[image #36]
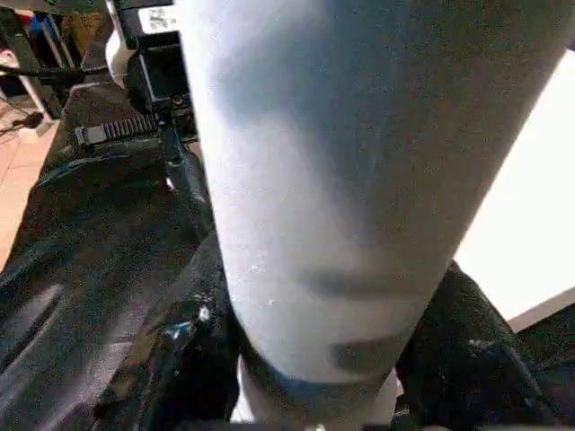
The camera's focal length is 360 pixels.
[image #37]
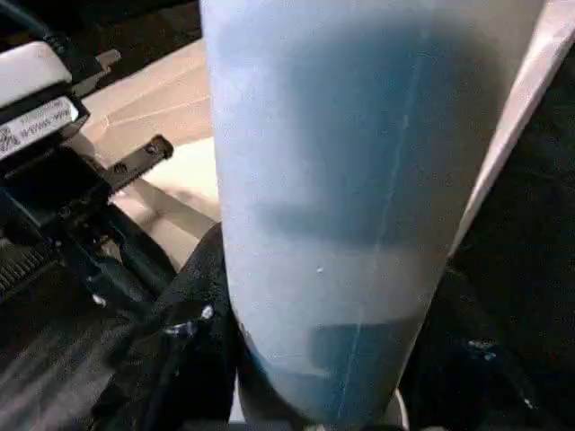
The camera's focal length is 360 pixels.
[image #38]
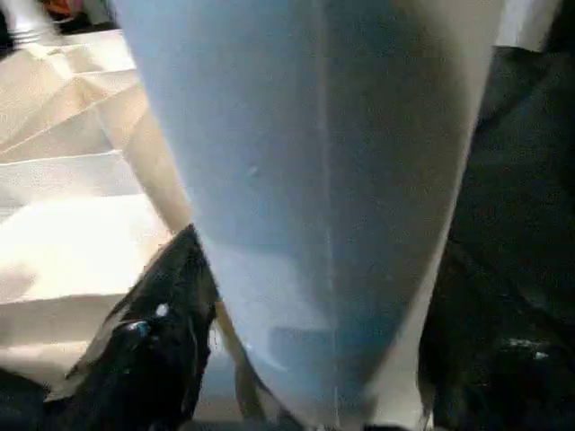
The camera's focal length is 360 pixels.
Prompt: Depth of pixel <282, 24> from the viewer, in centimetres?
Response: 3.6cm

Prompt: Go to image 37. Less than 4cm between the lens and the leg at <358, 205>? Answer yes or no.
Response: No

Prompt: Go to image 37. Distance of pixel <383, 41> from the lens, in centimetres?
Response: 4.0cm

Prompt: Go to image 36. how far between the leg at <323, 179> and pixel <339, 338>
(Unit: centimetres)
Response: 3.3cm

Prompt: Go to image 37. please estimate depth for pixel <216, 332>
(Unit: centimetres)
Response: 6.9cm

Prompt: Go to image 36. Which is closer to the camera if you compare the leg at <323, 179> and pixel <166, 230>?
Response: The leg at <323, 179>

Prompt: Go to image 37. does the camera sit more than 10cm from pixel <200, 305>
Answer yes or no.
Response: No

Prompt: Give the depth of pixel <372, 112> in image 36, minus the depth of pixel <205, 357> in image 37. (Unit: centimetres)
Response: -2.7cm

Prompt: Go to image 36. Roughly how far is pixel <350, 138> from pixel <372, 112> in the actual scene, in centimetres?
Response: 0.4cm

